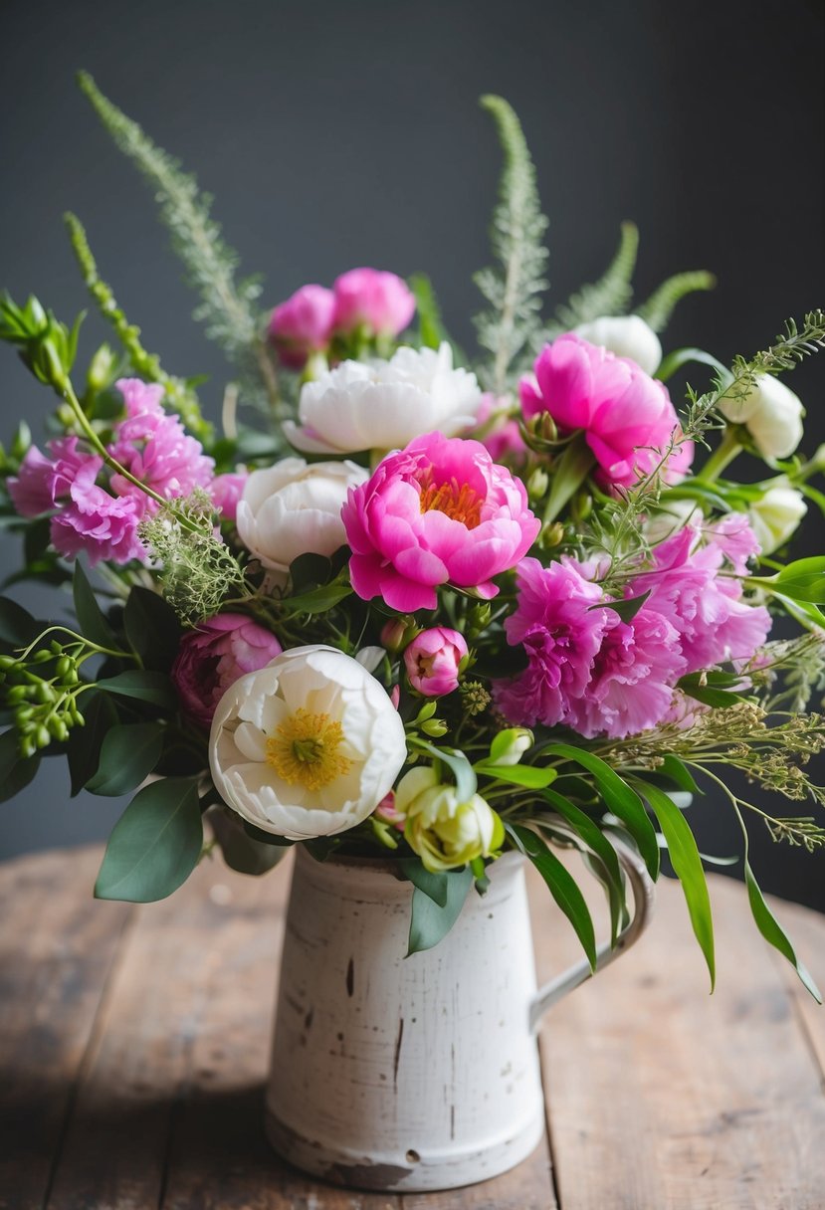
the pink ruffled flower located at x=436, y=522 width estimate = 91 millimeters
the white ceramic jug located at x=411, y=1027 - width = 164 millimeters
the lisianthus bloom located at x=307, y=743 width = 94 millimeters
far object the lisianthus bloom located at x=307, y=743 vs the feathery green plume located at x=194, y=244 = The feathery green plume
